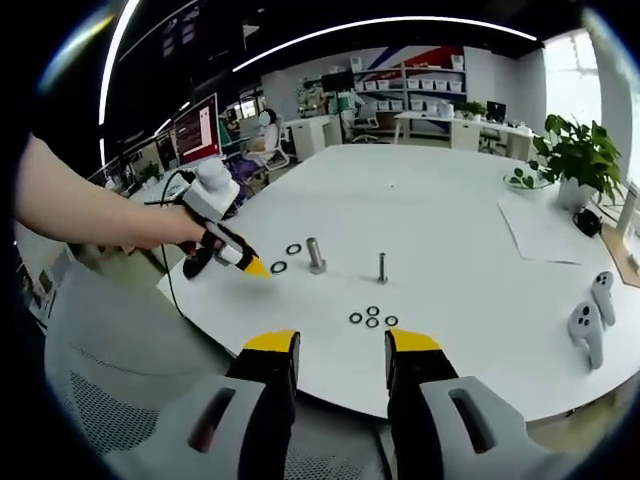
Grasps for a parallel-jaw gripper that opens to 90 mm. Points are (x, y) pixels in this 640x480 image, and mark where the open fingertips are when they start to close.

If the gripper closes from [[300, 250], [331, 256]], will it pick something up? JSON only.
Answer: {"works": true}

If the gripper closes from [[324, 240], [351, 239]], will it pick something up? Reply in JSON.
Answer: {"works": false, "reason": "misses"}

